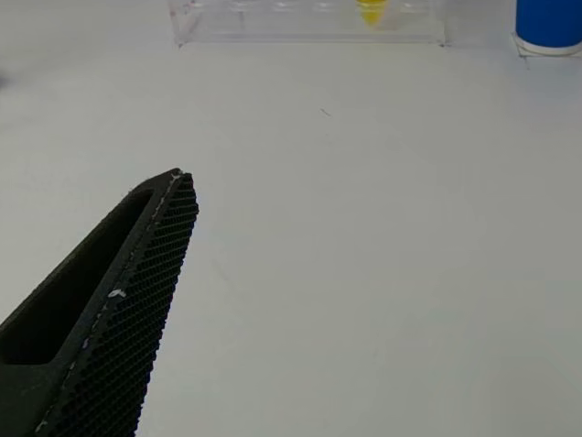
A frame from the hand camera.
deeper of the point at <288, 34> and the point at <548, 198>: The point at <288, 34>.
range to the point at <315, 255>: 315 mm.
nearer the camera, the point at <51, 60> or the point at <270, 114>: The point at <270, 114>.
